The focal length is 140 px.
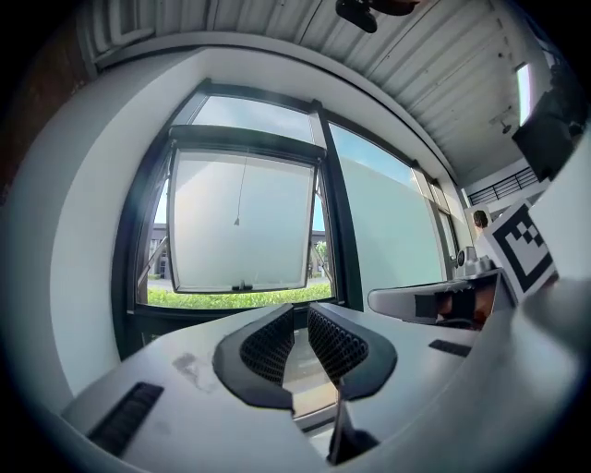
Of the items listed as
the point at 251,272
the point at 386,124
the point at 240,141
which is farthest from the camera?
the point at 386,124

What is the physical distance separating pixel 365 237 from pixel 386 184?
679 millimetres

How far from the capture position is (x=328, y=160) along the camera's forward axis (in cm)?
72.5

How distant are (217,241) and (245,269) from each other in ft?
0.74

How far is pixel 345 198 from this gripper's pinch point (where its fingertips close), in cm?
66.4

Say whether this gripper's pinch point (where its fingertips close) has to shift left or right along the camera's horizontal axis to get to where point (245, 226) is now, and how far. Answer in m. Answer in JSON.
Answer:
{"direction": "left", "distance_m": 0.304}

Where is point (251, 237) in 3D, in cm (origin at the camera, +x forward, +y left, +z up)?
(77.2, 26.5, -0.9)

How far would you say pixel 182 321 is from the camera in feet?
1.15

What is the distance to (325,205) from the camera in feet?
2.31

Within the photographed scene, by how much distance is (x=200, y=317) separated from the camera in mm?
381

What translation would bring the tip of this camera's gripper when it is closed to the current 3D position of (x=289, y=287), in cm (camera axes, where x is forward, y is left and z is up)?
(74.8, 6.2, -27.5)

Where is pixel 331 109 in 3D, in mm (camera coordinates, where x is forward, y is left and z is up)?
(1015, -316, 1186)

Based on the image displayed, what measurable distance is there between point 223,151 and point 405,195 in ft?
5.40

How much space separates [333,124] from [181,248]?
1529mm

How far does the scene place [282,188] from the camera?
795mm

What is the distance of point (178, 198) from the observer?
0.60m

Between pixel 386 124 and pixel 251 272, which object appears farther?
pixel 386 124

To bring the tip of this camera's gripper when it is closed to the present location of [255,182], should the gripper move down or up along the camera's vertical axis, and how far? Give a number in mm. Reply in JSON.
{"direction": "up", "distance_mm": 358}

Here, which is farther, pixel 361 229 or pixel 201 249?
pixel 361 229

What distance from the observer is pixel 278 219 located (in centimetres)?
81.2

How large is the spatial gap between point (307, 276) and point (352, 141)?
1.23 m

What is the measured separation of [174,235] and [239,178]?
0.48m

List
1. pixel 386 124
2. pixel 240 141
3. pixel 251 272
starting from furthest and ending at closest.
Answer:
pixel 386 124
pixel 251 272
pixel 240 141

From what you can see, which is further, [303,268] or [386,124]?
[386,124]

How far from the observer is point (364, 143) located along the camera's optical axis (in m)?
1.17

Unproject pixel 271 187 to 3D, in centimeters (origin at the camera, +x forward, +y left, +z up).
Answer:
(77.2, 15.6, 28.6)

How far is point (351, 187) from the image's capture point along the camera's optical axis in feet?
3.00
